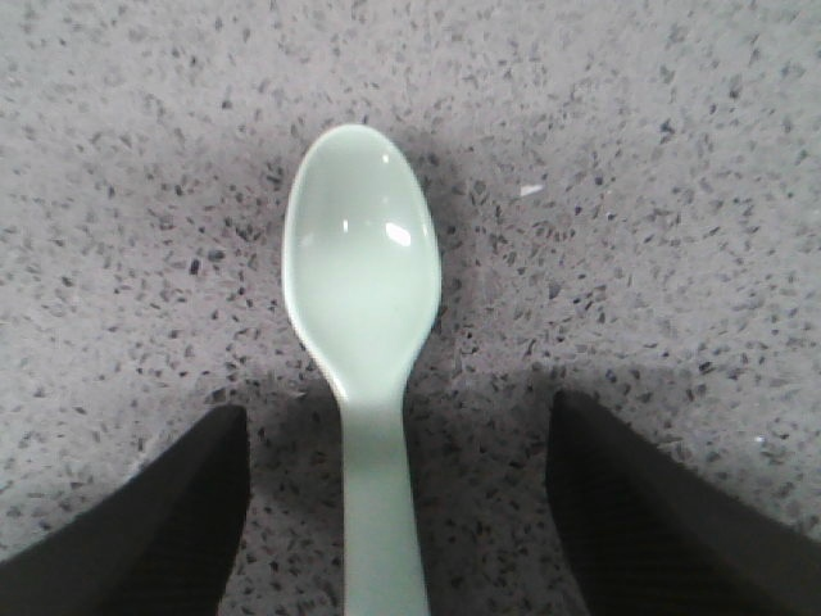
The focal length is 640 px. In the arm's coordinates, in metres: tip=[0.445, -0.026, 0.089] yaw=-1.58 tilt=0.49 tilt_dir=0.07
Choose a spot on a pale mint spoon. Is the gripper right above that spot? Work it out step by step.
Pale mint spoon: pixel (361, 256)
Where the gripper would land: (396, 433)
Offset right in the image ≈ -0.008 m
Offset up in the image ≈ 0.037 m
Image right, in the arm's axes = (cos(yaw), sin(yaw)) = (cos(-1.58), sin(-1.58)) = (-0.009, -1.000)
Image up, in the arm's axes = (-sin(yaw), cos(yaw)) = (1.000, -0.009)
Move = offset right * image right + offset up * image up = -0.008 * (-0.009, -1.000) + 0.037 * (1.000, -0.009) = (0.037, 0.008) m
Goal = tip + move = (0.445, -0.026) + (0.037, 0.008) = (0.482, -0.018) m
Distance to move = sqrt(0.037^2 + 0.008^2) = 0.038 m
Lined up (within 0.02 m)? 0.038 >= 0.02, so no
